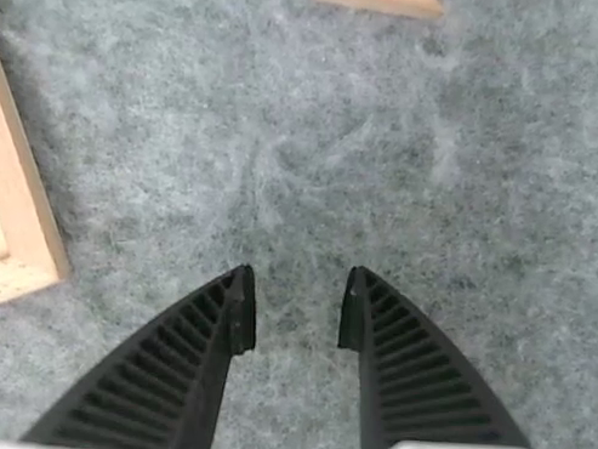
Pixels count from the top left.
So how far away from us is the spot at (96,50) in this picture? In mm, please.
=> Approximately 146 mm
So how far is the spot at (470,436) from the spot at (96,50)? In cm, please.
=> Approximately 12.8 cm
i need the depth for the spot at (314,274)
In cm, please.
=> Approximately 14.9 cm
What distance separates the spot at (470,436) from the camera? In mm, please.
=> Approximately 83 mm
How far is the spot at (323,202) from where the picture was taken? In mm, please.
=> Approximately 149 mm
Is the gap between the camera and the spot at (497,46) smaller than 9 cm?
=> No
